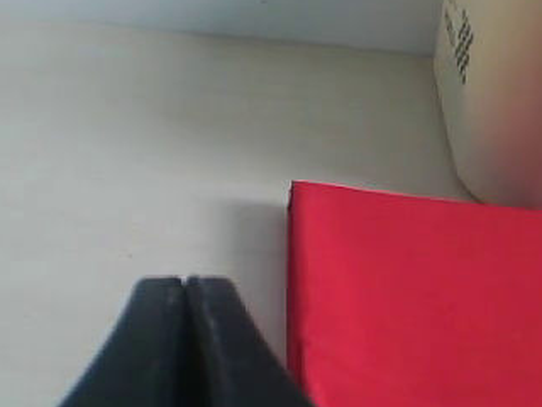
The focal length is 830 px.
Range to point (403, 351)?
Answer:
about 37.9 cm
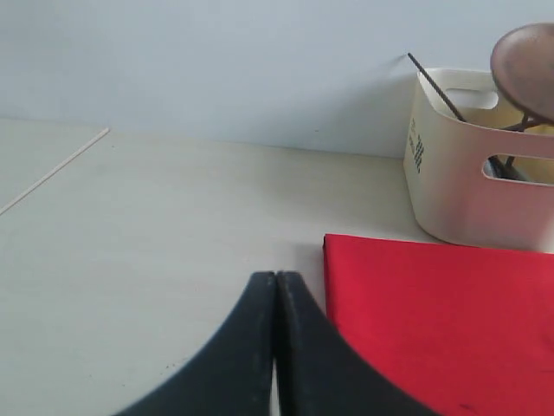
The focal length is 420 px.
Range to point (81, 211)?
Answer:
about 49.7 cm
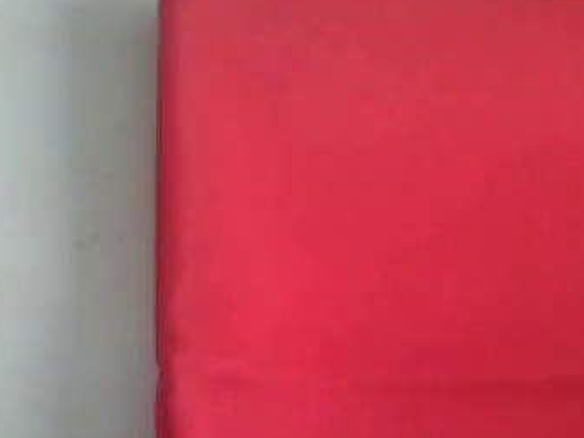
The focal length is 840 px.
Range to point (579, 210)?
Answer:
about 24.5 cm
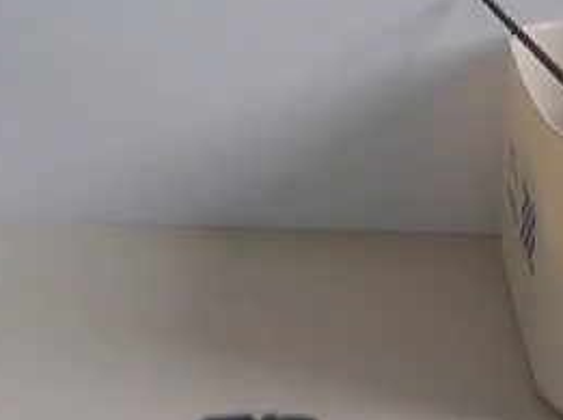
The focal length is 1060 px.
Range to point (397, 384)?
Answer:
about 52.7 cm
